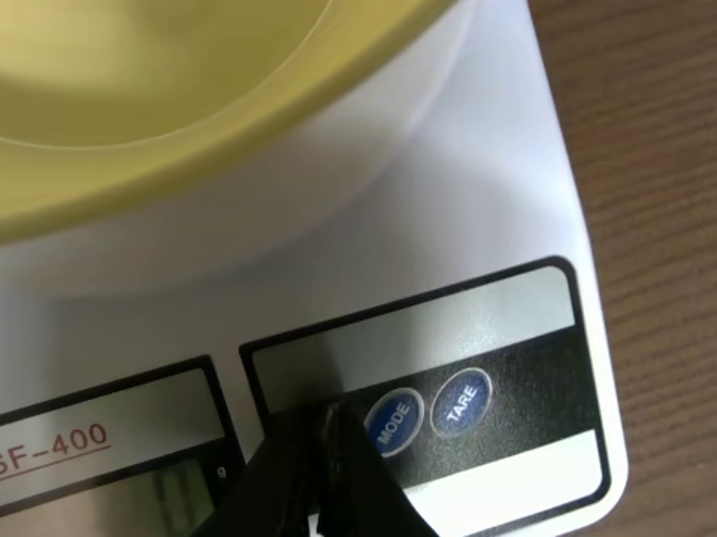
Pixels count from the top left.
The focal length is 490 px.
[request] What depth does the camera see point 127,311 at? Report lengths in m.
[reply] It's roughly 0.086 meters from the lens.
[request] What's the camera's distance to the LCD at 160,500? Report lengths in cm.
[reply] Roughly 9.1 centimeters from the viewpoint.
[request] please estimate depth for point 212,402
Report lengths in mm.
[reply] Maybe 90 millimeters.
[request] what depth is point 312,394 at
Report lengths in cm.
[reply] 9.4 centimeters or so.
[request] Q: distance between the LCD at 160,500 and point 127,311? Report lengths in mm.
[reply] Close to 38 millimeters.
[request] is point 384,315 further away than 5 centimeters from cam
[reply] yes
